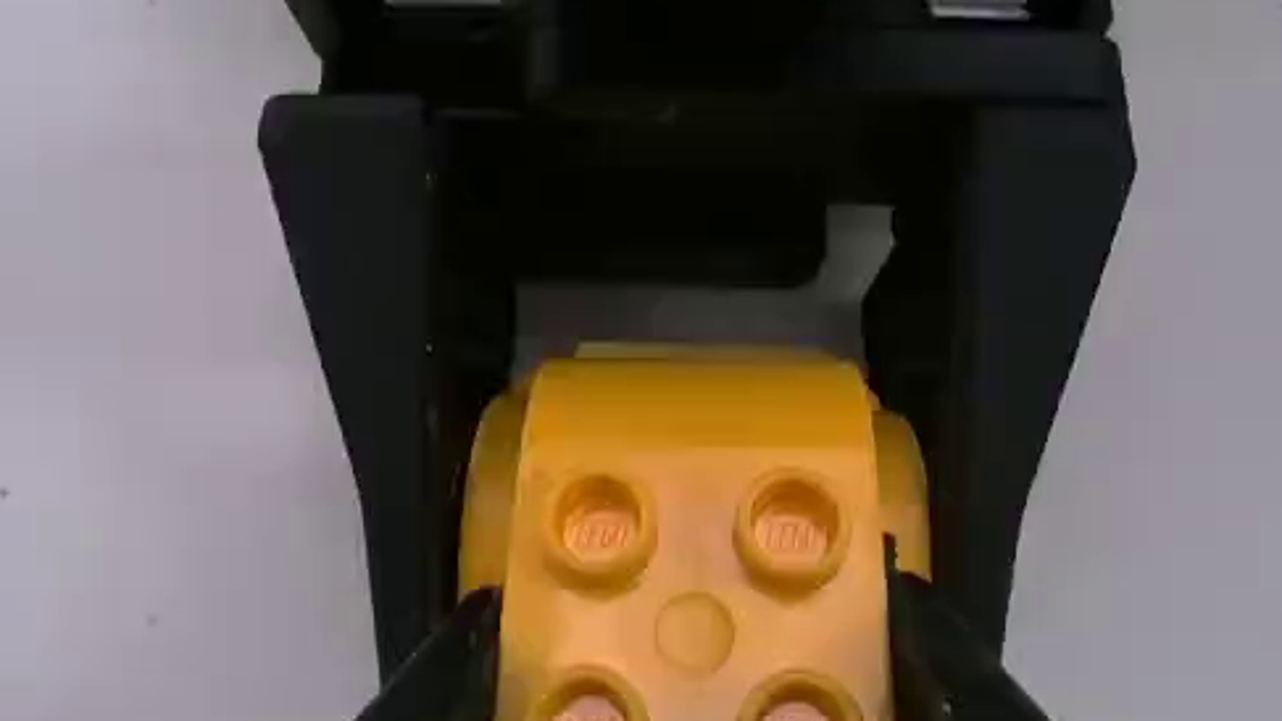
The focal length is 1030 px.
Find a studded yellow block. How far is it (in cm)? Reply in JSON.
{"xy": [683, 514], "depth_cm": 9.0}
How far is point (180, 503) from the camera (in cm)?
15.4
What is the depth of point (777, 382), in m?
0.10
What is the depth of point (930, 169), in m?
0.13
